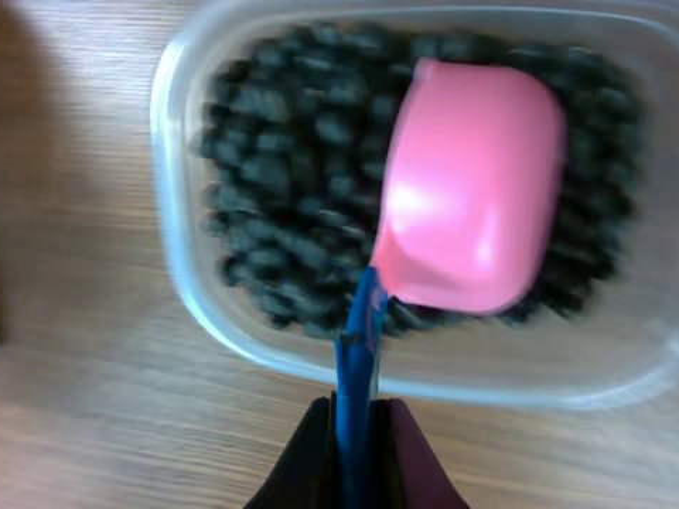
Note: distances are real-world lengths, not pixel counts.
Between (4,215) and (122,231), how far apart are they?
2.77 inches

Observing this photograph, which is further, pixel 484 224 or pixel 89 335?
pixel 89 335

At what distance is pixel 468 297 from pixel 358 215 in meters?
0.041

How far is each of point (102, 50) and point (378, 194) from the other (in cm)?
15.7

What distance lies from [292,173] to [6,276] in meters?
0.220

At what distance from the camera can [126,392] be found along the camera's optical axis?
0.898 feet

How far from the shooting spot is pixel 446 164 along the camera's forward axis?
122 mm

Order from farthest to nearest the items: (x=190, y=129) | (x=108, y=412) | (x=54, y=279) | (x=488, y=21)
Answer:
(x=108, y=412), (x=54, y=279), (x=190, y=129), (x=488, y=21)

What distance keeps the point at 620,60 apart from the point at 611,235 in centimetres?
6.9

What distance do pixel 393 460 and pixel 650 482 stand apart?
22.2 cm

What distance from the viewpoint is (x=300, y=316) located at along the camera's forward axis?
0.153 meters

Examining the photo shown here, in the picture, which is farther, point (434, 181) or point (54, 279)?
point (54, 279)

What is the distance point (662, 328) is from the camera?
0.627 feet

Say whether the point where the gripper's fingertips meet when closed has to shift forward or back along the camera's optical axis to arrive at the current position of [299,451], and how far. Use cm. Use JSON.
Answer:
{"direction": "back", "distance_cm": 2.5}

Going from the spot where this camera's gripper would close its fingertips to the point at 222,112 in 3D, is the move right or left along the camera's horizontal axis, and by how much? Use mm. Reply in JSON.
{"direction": "left", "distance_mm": 38}

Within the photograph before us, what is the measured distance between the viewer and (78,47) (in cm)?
21.1

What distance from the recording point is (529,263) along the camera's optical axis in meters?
0.130

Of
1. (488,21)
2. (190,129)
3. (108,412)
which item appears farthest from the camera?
(108,412)

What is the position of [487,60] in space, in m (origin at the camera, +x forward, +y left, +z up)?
(0.131, -0.043, 0.057)

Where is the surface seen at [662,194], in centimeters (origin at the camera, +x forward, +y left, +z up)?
(17.4, -12.8, 2.4)

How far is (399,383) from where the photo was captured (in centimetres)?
23.0

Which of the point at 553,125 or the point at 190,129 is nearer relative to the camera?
the point at 553,125

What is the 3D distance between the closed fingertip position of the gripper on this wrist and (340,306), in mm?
57

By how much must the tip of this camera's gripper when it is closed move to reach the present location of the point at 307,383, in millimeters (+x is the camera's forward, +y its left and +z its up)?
(148, 21, -33)

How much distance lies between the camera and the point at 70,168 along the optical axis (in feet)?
0.764

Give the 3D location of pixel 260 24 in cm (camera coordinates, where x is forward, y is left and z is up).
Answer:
(18.9, 3.2, 9.5)

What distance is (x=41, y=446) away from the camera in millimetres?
307
